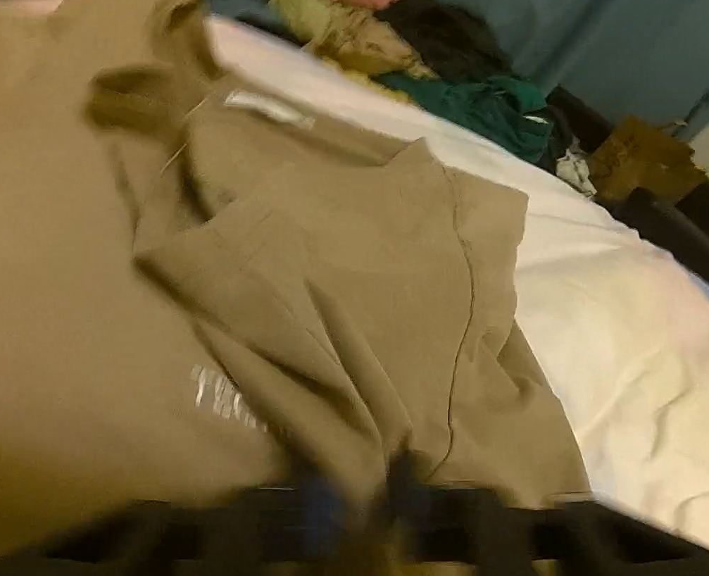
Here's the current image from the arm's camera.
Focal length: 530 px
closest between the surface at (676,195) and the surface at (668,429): surface at (668,429)
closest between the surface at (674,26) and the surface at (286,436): surface at (286,436)
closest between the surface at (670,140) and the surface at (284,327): surface at (284,327)
